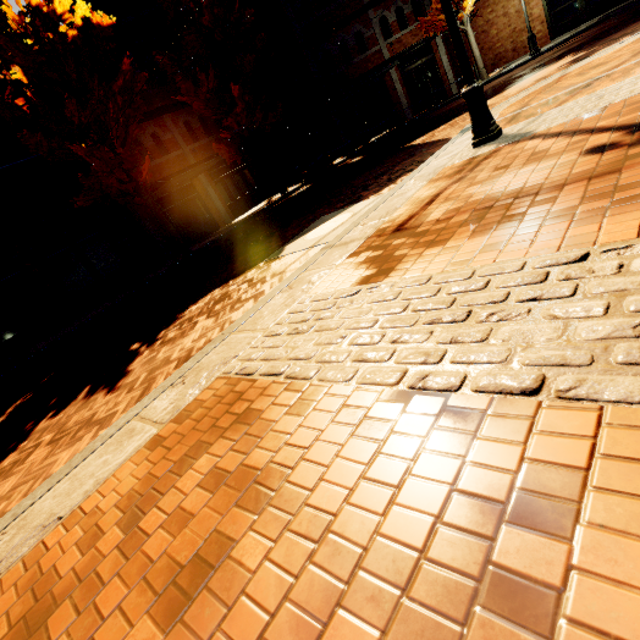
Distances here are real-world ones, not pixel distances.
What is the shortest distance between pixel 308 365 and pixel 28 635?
1957 millimetres

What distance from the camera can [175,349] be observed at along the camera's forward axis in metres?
5.33

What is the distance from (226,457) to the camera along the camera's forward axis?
2.27 metres

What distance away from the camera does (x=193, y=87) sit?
17.8 metres

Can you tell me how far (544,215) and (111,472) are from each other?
374 cm

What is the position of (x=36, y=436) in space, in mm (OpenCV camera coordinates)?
(-3641, 1501, 5023)

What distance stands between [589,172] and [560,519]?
3.23m

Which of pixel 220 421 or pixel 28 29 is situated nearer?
pixel 220 421

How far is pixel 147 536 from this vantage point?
79.8 inches

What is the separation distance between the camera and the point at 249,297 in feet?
19.1

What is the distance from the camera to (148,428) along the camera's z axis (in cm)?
314

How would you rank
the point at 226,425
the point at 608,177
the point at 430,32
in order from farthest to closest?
1. the point at 430,32
2. the point at 608,177
3. the point at 226,425

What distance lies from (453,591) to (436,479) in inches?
15.6

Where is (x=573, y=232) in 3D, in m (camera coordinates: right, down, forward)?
(1.66, -0.57, 2.55)

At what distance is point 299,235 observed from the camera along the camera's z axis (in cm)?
821

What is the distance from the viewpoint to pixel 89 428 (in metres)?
4.29

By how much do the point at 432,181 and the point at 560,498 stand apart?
5.51 metres

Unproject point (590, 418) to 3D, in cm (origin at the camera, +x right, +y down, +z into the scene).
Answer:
(96, 35, 137)

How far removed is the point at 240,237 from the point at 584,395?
13455 mm

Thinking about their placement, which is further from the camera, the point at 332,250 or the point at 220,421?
the point at 332,250

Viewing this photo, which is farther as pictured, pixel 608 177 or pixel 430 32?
pixel 430 32

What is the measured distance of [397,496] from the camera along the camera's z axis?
148 centimetres

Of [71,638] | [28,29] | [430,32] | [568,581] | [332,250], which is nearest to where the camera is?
[568,581]
